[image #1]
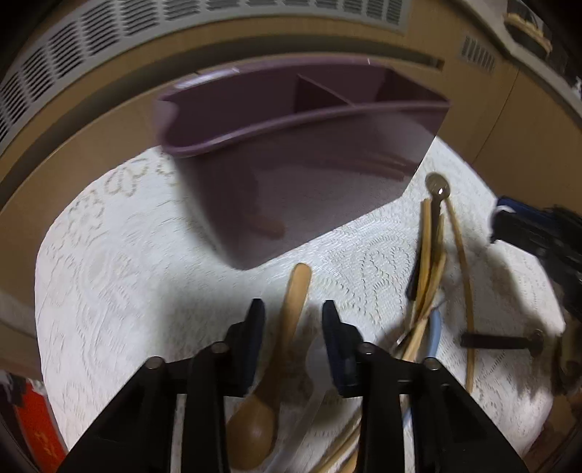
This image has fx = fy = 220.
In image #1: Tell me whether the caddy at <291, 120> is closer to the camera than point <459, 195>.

Yes

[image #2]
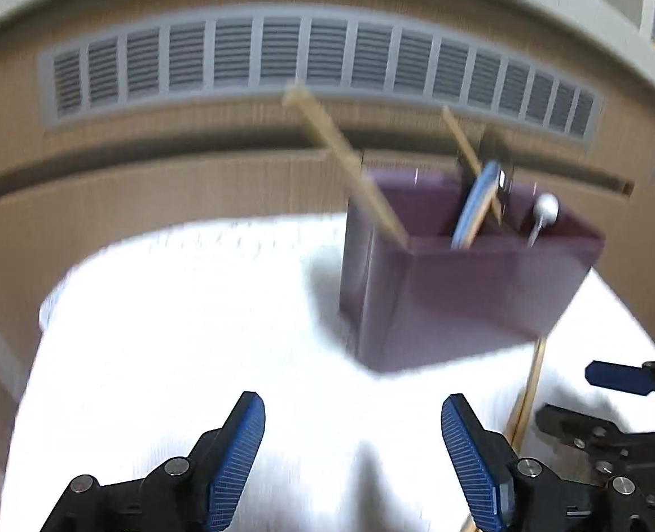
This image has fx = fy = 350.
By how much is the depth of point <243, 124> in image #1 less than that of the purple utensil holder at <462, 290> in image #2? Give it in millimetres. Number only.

49

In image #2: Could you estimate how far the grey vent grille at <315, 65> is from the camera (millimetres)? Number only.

251

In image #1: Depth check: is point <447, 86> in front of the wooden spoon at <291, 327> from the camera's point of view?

No

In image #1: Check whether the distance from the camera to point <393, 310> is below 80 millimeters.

No

